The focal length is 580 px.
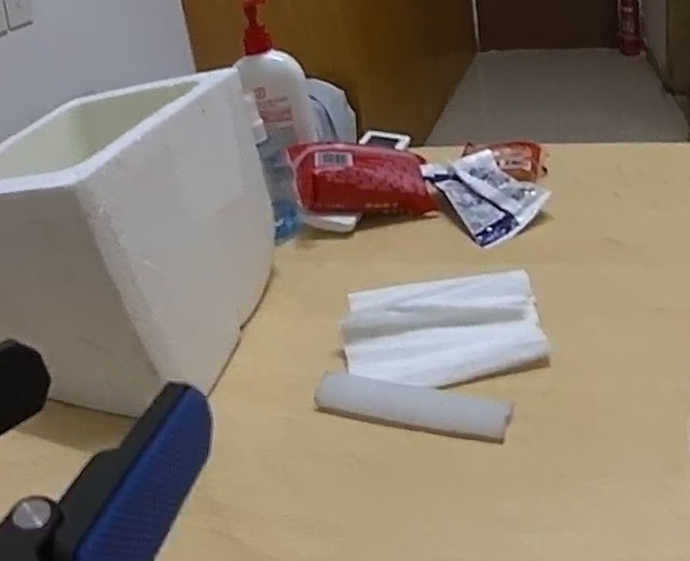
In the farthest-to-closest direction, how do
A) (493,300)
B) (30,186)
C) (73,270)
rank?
(493,300)
(73,270)
(30,186)

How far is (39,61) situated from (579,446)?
58.68 inches

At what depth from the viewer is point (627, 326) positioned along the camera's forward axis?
1.054ft

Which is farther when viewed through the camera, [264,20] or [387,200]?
[264,20]

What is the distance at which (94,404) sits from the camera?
35.1 cm

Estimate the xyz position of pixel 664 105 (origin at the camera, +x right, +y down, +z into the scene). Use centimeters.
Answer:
(159.4, -87.3, 250.8)

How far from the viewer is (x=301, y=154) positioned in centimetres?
49.4

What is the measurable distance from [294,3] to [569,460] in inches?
67.03

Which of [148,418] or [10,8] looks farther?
[10,8]

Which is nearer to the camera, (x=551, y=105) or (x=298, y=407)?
(x=298, y=407)

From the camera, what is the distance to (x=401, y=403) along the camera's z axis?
303 millimetres

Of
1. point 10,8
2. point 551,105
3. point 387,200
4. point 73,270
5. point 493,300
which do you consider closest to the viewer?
point 73,270

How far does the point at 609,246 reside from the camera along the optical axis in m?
0.395

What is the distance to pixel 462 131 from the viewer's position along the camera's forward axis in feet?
8.698

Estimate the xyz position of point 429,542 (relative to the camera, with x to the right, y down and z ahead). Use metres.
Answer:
(0.033, 0.118, 0.239)

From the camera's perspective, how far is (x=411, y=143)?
7.811 feet

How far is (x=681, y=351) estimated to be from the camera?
0.292 meters

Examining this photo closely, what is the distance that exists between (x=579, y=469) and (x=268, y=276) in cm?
26.7

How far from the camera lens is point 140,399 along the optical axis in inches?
12.90

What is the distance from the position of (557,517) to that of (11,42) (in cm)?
147.5

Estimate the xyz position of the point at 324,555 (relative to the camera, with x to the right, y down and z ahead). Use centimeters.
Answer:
(-1.4, 12.6, 24.5)

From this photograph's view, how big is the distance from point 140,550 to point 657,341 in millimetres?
310

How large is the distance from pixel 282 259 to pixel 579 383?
0.262 meters
